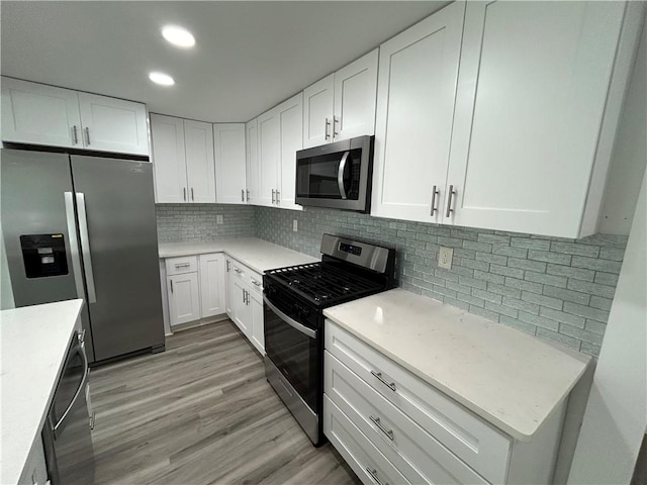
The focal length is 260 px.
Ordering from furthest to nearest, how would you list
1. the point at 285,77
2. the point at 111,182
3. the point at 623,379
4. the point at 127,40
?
the point at 111,182
the point at 285,77
the point at 127,40
the point at 623,379

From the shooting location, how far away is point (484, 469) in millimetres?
810

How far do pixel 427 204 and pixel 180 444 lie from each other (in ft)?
6.77

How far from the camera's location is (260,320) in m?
2.31

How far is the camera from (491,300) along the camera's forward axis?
132cm

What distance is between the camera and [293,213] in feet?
9.31

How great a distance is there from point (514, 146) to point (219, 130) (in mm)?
2965

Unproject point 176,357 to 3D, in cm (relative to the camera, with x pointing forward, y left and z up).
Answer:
(250, 142, -111)

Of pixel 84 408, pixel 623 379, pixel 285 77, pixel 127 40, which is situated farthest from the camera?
pixel 285 77

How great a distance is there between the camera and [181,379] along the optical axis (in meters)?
2.21

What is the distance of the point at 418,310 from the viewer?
1426 millimetres

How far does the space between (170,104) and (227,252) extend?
1.51 meters

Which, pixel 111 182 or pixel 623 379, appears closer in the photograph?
pixel 623 379

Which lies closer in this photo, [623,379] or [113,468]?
[623,379]

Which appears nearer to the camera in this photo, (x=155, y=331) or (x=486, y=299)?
(x=486, y=299)

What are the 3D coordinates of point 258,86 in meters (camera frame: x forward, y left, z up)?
(1.98, 0.50, 1.19)

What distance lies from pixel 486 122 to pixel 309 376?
1.57m

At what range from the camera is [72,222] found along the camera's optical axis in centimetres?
201

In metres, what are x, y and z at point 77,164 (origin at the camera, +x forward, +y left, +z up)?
(1.99, 1.89, 0.60)

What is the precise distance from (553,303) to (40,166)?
3.24m

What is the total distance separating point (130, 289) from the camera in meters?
2.33

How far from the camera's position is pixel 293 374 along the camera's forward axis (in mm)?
1735

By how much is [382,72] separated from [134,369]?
3019 millimetres
